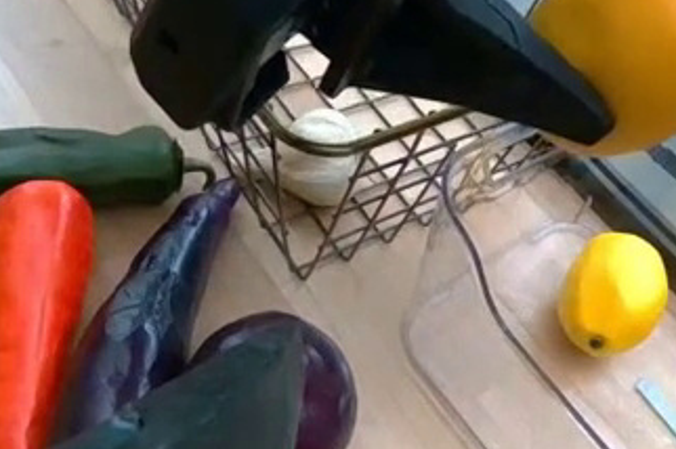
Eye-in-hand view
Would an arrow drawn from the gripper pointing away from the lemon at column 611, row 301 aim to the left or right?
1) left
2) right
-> 1
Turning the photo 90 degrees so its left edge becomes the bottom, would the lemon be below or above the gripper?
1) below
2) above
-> 2
